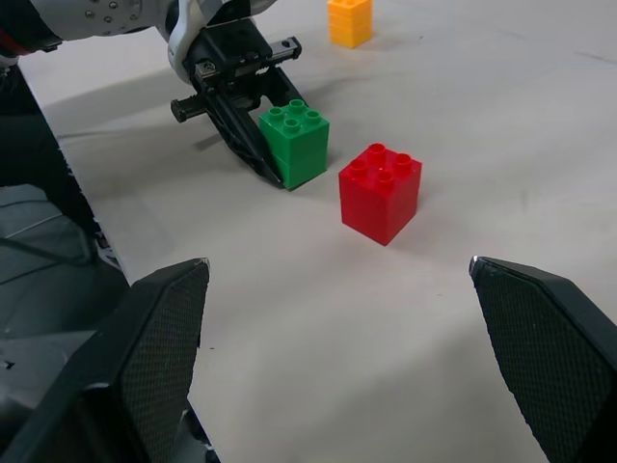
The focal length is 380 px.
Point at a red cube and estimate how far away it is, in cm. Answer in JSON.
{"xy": [380, 182], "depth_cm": 17.6}
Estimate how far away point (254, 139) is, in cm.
23.0
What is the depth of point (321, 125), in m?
0.22
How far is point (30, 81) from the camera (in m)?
0.39
